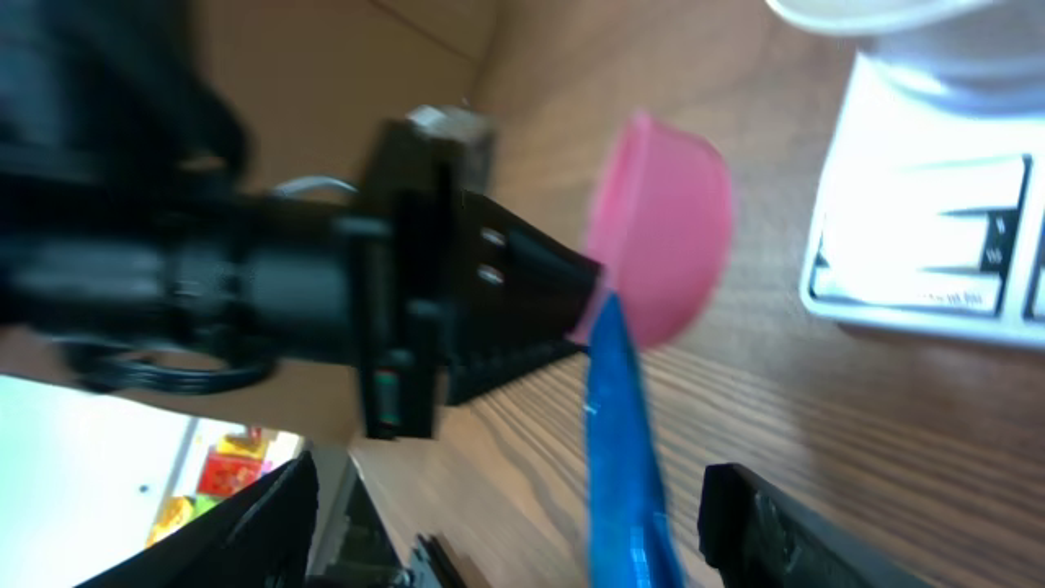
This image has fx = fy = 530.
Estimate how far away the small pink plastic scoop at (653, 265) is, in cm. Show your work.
Actual size ≈ 6.0 cm
Edges: (640, 347), (676, 131)
Apparent size = sqrt((676 - 640)^2 + (347 - 131)^2) = 219 px
Distance from the camera = focal length * actual size / apparent size = 530 * 6.0 / 219 = 14.5 cm
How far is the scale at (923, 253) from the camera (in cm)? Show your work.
Actual size ≈ 8.3 cm
Edges: (919, 332), (955, 113)
Apparent size = sqrt((955 - 919)^2 + (332 - 113)^2) = 222 px
Distance from the camera = focal length * actual size / apparent size = 530 * 8.3 / 222 = 19.8 cm
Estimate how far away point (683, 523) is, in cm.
27.2
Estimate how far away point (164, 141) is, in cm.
15.4
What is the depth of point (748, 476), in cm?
8.5
